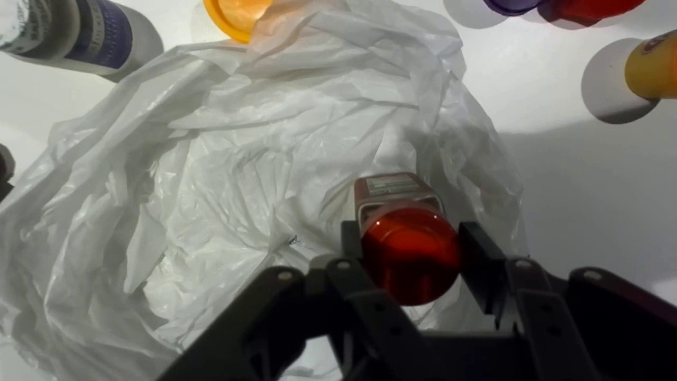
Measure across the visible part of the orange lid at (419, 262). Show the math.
True size: about 4.4 cm
Endpoints: (378, 209), (443, 293)
Size in pixels = sqrt((443 - 378)^2 + (293 - 209)^2) = 106 px
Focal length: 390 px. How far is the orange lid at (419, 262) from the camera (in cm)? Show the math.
Distance = focal length * true size / size in pixels = 390 * 4.4 / 106 = 16.2 cm
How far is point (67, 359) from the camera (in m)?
0.218
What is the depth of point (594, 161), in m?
0.260
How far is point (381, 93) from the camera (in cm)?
22.3
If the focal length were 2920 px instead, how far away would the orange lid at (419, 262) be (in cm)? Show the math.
Distance = focal length * true size / size in pixels = 2920 * 4.4 / 106 = 121.2 cm
